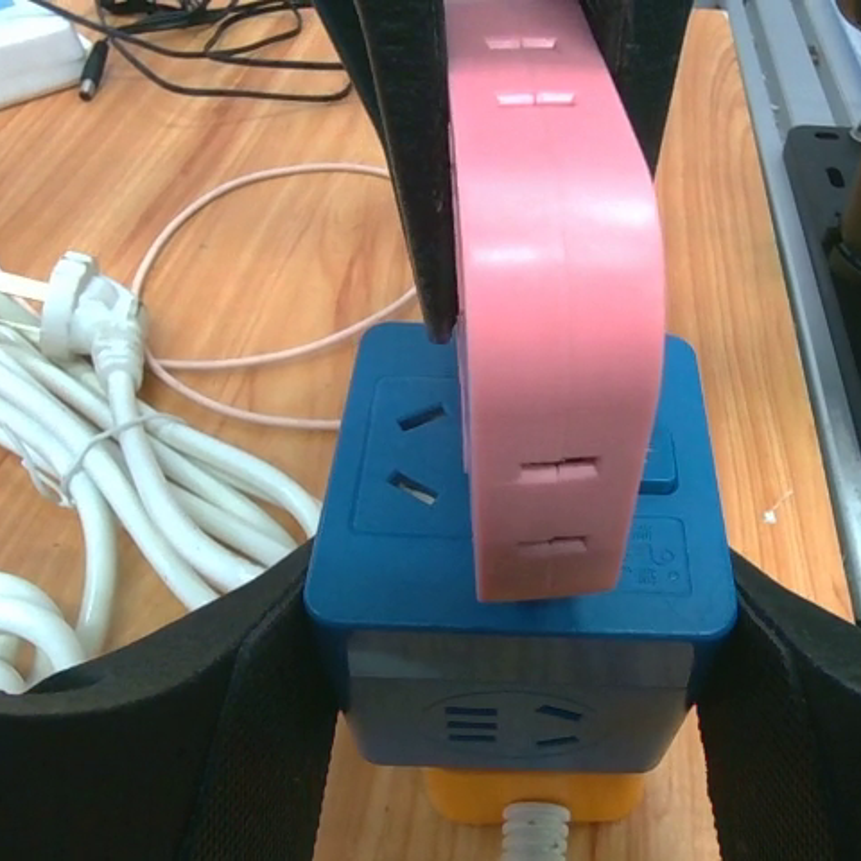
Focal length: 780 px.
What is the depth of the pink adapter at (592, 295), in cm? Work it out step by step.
Physical span ≈ 1.6 cm
Edge pixels: (461, 301), (664, 293)
Span in the image = √((664 - 461)² + (301 - 293)²) = 203 px
Depth = focal length · physical span / span in the image = 780 · 1.6 / 203 = 6.1 cm
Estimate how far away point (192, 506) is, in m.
0.206
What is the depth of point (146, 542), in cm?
18.5
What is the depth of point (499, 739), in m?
0.123
